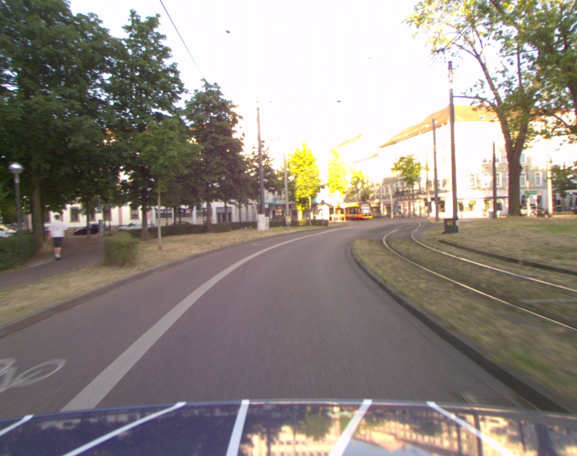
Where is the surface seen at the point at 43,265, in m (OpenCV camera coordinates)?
(-9.39, 1.43, 12.77)

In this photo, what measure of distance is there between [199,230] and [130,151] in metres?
11.9

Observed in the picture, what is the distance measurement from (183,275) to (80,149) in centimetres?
819

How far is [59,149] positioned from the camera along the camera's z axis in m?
14.3

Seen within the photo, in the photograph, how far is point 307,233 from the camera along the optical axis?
97.9 feet

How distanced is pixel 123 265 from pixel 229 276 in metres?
3.09

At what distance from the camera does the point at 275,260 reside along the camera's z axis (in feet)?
42.7

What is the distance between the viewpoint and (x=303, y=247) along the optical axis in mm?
18173

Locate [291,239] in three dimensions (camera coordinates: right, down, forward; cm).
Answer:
(0, 73, 2363)

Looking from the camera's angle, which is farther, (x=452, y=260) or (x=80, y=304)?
(x=452, y=260)

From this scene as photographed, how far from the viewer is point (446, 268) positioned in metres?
10.3

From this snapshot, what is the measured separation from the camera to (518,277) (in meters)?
8.86

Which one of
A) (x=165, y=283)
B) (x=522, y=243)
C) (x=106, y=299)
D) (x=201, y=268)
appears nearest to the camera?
(x=106, y=299)

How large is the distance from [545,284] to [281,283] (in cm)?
537

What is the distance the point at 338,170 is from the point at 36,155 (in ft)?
193

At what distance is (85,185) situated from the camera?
21.0 metres

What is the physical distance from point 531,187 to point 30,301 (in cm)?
8381

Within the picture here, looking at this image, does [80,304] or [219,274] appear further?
[219,274]

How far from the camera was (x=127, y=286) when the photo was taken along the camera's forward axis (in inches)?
313

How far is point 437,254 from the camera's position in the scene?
13516 mm

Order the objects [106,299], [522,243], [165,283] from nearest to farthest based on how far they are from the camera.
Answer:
1. [106,299]
2. [165,283]
3. [522,243]

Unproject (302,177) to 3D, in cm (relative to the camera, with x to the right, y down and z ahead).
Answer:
(127, -566, 4048)

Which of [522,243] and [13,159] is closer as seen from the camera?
[522,243]
